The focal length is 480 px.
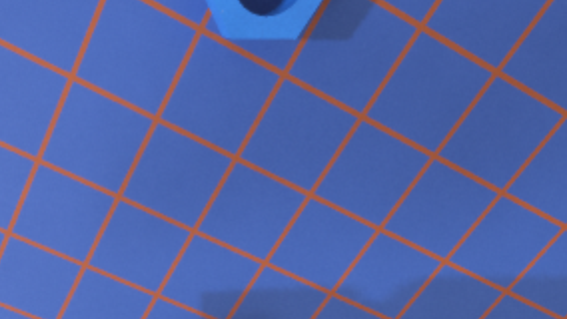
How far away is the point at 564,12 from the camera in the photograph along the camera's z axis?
19.0 centimetres

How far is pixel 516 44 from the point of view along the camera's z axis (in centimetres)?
18.9

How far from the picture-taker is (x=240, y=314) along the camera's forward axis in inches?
7.51

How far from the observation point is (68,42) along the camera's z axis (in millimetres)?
148

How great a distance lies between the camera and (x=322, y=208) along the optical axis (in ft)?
0.614

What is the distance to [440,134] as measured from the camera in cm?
19.1

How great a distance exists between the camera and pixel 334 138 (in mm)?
181
